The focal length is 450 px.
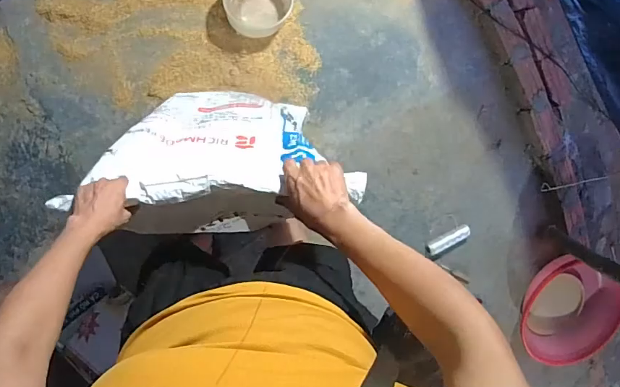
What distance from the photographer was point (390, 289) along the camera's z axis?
0.41 metres

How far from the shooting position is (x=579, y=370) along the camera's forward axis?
1568 millimetres

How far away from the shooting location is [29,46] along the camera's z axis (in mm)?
1057

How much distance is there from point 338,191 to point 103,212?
29.3 cm

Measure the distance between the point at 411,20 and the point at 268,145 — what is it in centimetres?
77.8

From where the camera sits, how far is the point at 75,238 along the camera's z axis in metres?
0.45

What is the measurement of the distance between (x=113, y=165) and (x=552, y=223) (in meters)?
1.43

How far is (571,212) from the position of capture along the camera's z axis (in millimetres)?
1414

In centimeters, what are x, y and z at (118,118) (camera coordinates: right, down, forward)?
(-52.5, -21.7, 114.4)

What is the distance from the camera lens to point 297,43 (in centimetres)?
120.7

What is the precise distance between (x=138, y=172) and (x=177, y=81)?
631mm

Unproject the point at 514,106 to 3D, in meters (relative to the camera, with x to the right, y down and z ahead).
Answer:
(0.697, -0.299, 1.375)

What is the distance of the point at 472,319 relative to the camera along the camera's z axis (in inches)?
13.50

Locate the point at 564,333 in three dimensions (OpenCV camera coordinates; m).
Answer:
(1.038, 0.528, 1.507)

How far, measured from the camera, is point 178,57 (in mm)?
1146

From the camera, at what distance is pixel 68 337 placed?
112.5cm

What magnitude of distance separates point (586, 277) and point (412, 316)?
4.720ft
